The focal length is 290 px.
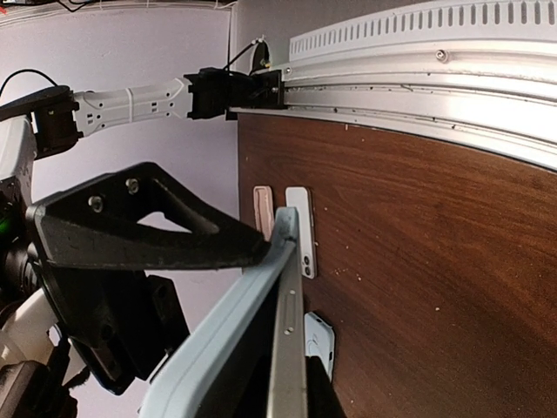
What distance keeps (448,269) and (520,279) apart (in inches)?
2.83

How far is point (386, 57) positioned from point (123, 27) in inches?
24.53

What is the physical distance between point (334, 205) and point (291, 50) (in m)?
0.25

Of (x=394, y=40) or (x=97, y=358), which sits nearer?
(x=97, y=358)

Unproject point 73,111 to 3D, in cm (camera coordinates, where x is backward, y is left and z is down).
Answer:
(-32.5, 30.6, -15.3)

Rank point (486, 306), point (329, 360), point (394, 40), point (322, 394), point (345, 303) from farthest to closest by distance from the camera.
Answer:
point (329, 360) → point (345, 303) → point (394, 40) → point (486, 306) → point (322, 394)

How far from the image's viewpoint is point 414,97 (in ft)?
0.79

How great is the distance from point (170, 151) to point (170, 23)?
0.33m

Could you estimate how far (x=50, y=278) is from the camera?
9.0 centimetres

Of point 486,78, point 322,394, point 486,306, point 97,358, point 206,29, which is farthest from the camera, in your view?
point 206,29

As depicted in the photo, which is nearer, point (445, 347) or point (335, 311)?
point (445, 347)

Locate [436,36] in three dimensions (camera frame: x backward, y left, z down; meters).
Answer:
(-0.200, -0.131, -0.159)

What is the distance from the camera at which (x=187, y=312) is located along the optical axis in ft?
2.90

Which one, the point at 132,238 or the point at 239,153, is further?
the point at 239,153

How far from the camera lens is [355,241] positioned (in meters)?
0.36

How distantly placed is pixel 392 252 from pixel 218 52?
2.106 feet

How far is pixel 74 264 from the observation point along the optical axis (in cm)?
8.5

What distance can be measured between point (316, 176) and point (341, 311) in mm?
199

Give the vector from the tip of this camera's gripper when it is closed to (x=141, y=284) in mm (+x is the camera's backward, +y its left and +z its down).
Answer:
(-52, 81, -17)

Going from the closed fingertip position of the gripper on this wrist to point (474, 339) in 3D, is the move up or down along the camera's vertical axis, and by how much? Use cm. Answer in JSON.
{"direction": "down", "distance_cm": 5.8}

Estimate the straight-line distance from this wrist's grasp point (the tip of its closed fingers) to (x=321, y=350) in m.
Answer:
0.40

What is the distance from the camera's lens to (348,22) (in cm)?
28.9

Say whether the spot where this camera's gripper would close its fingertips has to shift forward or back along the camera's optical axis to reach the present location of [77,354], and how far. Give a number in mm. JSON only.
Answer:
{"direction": "forward", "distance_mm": 28}

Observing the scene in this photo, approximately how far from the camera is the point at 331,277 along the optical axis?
16.58 inches

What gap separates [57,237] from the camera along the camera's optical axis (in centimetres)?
8.0

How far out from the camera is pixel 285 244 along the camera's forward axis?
116 mm

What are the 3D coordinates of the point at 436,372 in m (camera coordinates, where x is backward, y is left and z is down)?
(-0.257, -0.161, 0.165)
